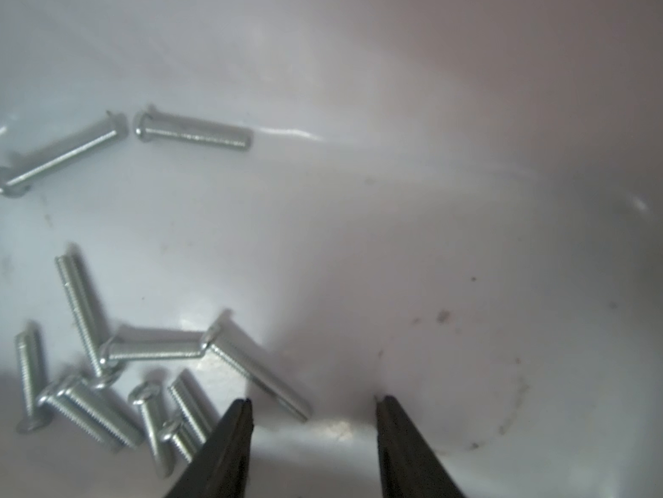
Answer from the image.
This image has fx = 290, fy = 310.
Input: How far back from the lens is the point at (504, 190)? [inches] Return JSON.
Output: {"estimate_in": 3.6}
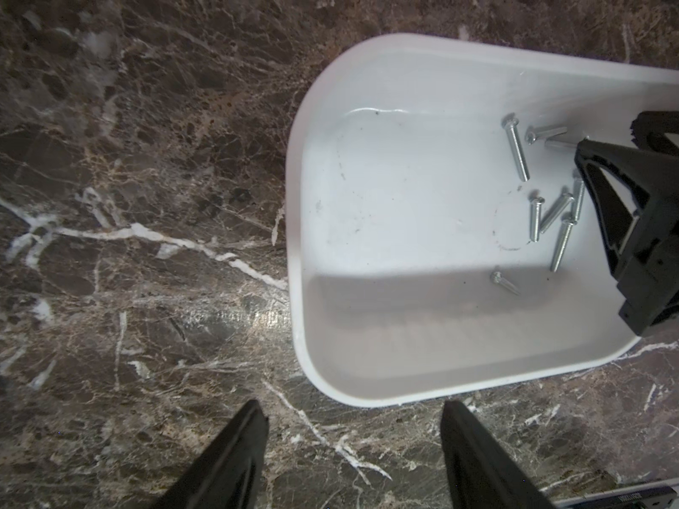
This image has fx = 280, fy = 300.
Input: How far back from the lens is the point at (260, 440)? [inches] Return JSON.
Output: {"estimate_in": 4.0}
